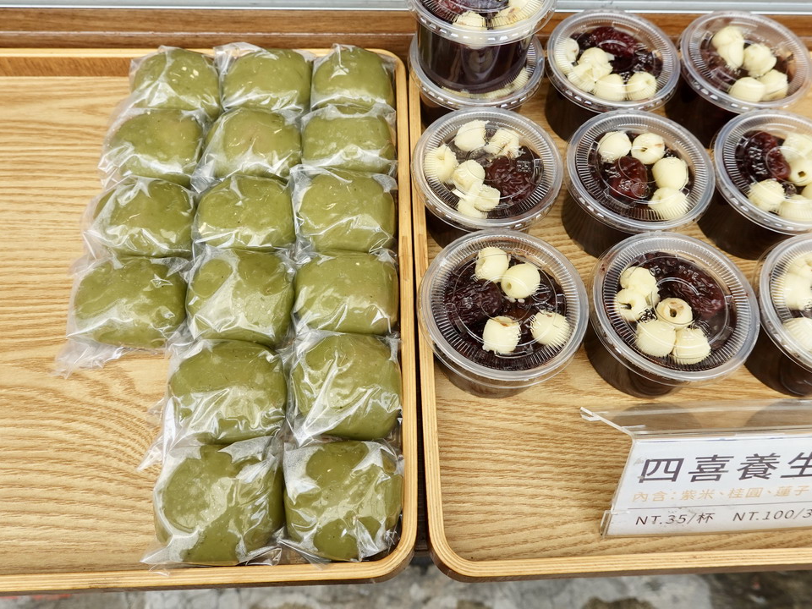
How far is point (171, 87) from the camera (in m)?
0.394
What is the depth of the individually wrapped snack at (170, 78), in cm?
41.2
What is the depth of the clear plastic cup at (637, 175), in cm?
38.8
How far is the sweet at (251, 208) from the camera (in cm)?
37.2
